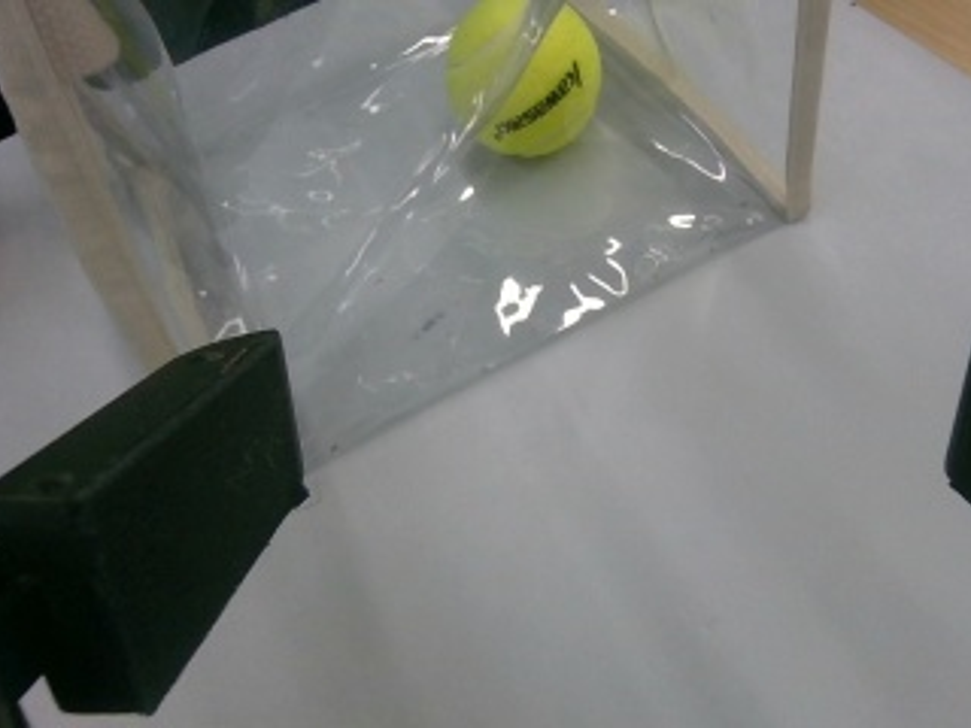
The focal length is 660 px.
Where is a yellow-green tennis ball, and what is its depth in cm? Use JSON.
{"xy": [541, 113], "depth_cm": 28.3}
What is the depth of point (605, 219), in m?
0.291
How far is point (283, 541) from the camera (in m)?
0.238
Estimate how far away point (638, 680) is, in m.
0.204
